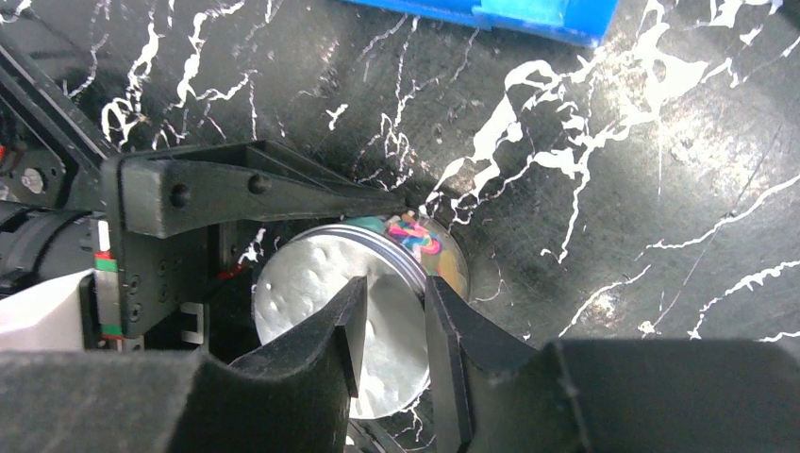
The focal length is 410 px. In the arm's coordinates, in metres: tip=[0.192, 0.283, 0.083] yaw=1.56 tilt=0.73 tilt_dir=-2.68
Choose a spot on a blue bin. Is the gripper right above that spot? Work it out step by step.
Blue bin: at (571, 21)
Where the gripper would land: (397, 281)
Error right in the picture: about 0.053 m
Error up in the picture: about 0.085 m
Picture right, in the arm's axes = (cos(yaw), sin(yaw)) = (cos(1.56), sin(1.56)) = (0.011, 1.000)
Picture up, in the arm's axes = (-sin(yaw), cos(yaw)) = (-1.000, 0.011)
Move = error right * picture right + error up * picture up = 0.053 * (0.011, 1.000) + 0.085 * (-1.000, 0.011) = (-0.084, 0.054) m
Goal = tip + move = (0.192, 0.283) + (-0.084, 0.054) = (0.108, 0.337) m
Length of the move = sqrt((-0.084)^2 + 0.054^2) = 0.100 m
Lined up (within 0.02 m)? 0.100 >= 0.02, so no
